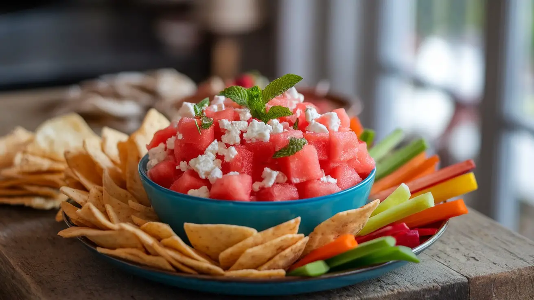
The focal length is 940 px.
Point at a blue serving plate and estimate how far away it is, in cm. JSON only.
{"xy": [255, 284], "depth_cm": 65.7}
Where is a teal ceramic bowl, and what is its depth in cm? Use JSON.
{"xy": [249, 212], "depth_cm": 67.7}
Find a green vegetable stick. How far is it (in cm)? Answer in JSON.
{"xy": [381, 258], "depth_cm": 66.8}
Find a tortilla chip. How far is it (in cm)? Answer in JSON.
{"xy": [104, 238], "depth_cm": 68.6}
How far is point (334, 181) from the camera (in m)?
0.706
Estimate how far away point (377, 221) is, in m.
0.728
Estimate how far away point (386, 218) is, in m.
0.726
